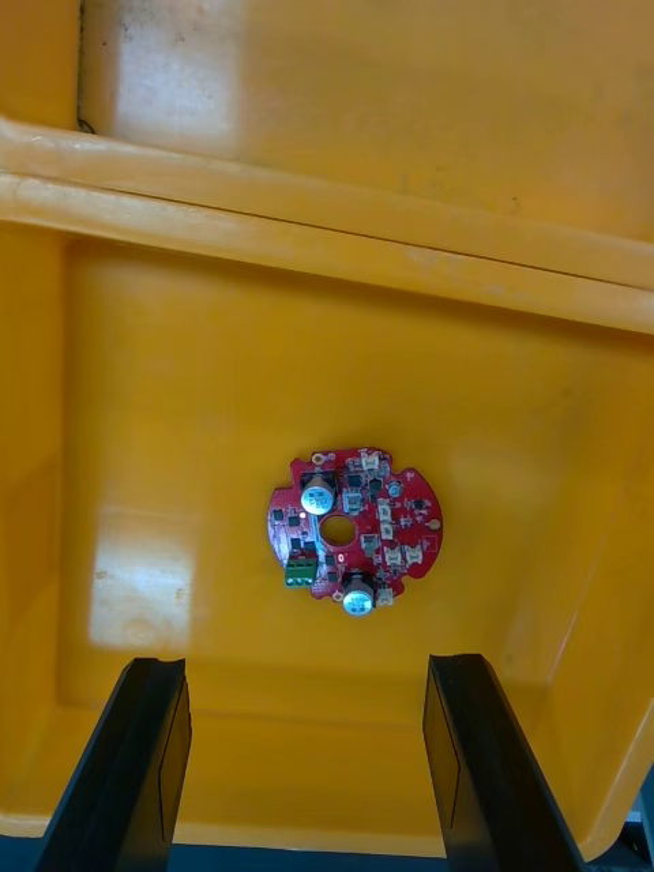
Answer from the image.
With pixel columns counted from the left edge, is the yellow bin @ (469,250)'s column minus the centre column negative or positive? -> positive
Would pulling the yellow bin @ (469,250) to the right bring it closer to the centre of the photo? -> no
